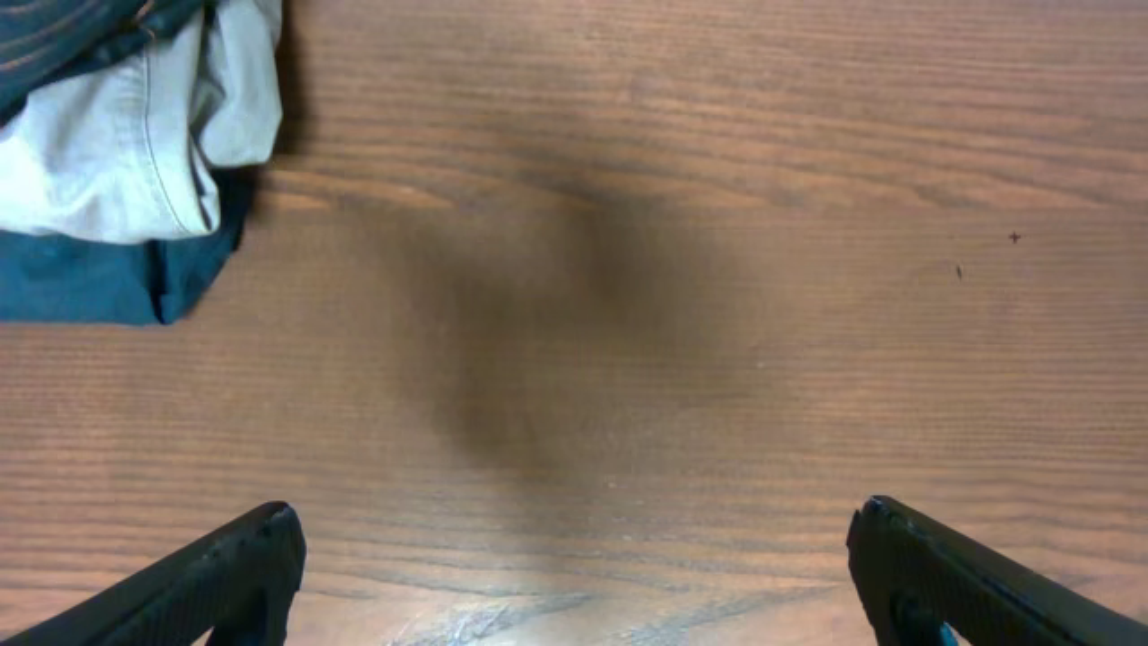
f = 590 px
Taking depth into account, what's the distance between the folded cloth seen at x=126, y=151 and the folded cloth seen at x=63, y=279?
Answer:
About 6.9 centimeters.
